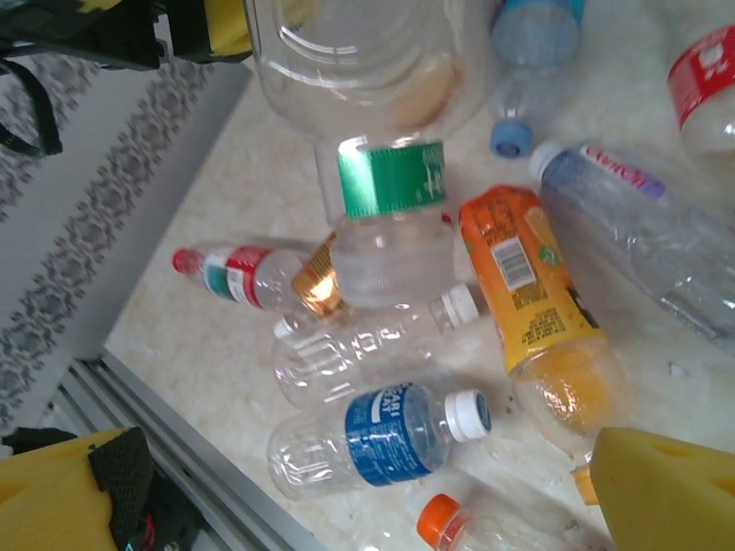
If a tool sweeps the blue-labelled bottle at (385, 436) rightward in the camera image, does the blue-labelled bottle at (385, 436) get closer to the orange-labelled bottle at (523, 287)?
yes
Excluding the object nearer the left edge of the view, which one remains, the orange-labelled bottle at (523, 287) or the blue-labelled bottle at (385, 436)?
the orange-labelled bottle
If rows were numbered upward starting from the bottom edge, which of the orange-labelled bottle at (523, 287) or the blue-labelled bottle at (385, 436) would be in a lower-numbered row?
the blue-labelled bottle
